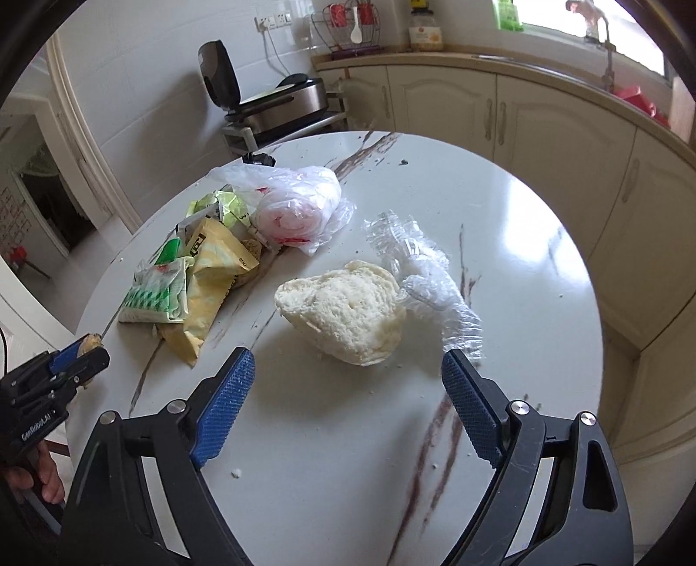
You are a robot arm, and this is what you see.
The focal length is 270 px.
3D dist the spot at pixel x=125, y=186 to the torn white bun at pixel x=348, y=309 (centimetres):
109
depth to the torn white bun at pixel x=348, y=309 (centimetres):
13
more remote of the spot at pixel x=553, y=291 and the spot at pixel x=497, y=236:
spot at pixel x=497, y=236
